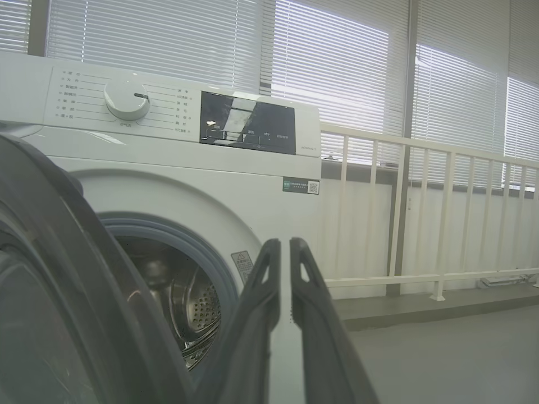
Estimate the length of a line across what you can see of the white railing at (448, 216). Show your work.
True size ≈ 87.2 cm
Endpoints: (439, 299), (457, 147)
Size in pixels = √((457 − 439)² + (299 − 147)²) = 153 px
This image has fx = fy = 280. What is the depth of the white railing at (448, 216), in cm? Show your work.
Distance from the camera = focal length × true size / size in pixels = 280 × 87.2 / 153 = 159.6 cm
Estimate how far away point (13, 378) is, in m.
0.339
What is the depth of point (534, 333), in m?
1.338
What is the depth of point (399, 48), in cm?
148.0
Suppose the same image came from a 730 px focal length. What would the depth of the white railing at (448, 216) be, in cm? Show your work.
Distance from the camera = focal length × true size / size in pixels = 730 × 87.2 / 153 = 416.1 cm
